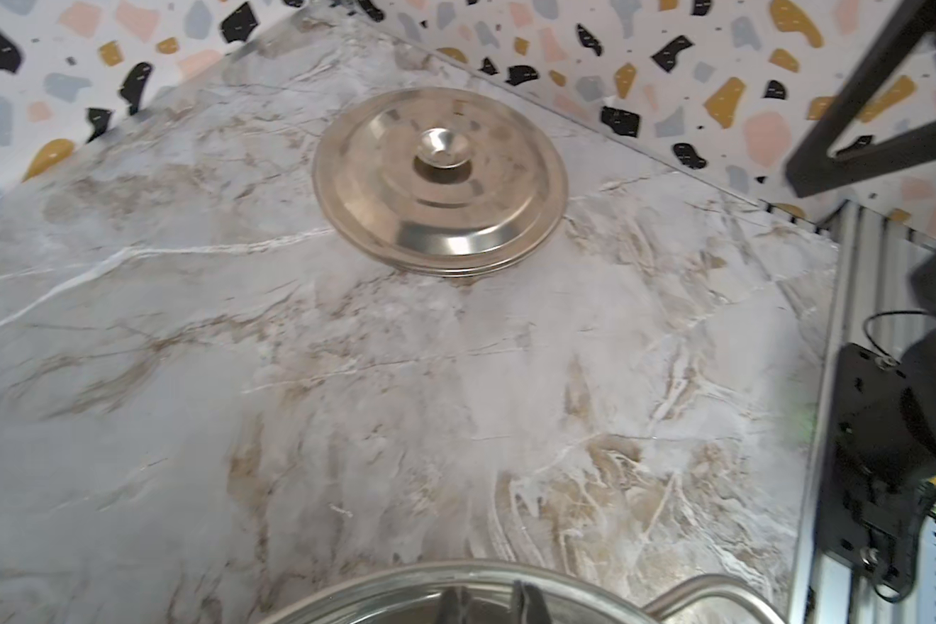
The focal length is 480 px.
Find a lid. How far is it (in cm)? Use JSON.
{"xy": [439, 175], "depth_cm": 47.3}
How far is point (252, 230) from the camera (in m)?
0.435
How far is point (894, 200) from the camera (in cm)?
55.5
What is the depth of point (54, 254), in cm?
39.5
